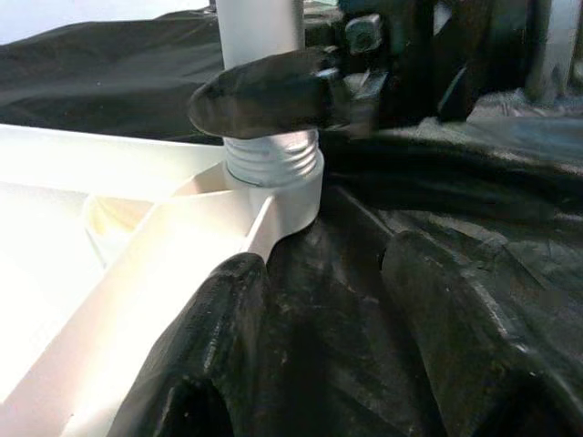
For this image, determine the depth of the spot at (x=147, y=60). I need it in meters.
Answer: Maybe 0.377 m.
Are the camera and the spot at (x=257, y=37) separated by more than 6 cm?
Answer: yes
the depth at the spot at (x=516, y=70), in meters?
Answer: It's 0.116 m away.
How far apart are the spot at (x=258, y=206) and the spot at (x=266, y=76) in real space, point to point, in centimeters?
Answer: 6.9 cm
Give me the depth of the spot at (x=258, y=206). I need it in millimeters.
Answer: Estimated at 180 mm.
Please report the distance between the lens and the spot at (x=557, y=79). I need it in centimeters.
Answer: I'd estimate 11.3 cm.
